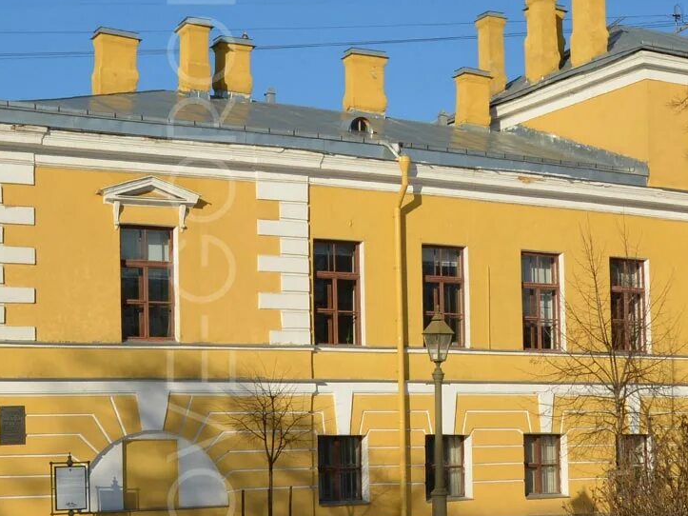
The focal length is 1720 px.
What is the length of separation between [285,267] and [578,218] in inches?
243

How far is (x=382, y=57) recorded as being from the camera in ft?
122

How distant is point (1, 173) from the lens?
2744 centimetres

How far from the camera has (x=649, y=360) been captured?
32.5 metres

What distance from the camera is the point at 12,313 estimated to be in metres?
27.4

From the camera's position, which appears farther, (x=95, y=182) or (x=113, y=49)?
(x=113, y=49)

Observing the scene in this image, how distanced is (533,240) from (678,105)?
4.89 m

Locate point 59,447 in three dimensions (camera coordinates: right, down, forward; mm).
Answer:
(-4253, 2901, 27382)

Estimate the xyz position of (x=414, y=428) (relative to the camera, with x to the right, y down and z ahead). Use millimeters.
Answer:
(1223, 2962, 30063)

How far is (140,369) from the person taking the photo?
28039mm

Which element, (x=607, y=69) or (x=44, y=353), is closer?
(x=44, y=353)

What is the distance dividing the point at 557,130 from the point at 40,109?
12.7 m

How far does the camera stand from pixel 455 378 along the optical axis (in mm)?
30545

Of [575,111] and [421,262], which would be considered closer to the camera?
[421,262]

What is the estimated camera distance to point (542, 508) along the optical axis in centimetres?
3120

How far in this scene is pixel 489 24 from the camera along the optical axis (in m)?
41.0

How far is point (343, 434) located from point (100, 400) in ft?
13.7

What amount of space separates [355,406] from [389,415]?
0.65 metres

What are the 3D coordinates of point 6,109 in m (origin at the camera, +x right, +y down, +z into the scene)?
(-5.16, -2.32, 28.24)

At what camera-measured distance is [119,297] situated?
28.2 m

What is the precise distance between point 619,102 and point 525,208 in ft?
14.5
